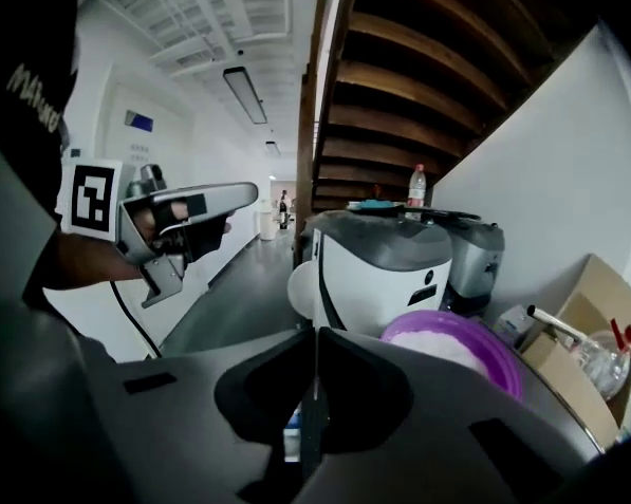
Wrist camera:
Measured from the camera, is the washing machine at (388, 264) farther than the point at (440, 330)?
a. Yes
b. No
a.
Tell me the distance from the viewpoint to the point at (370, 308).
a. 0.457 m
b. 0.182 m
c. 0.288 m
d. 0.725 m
a.
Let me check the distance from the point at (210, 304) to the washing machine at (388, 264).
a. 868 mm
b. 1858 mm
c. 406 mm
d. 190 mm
b.
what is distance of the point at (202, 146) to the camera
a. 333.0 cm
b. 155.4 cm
b.
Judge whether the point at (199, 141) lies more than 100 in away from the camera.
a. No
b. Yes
a.
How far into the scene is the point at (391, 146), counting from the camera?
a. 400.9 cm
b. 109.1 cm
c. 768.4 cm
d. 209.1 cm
b.
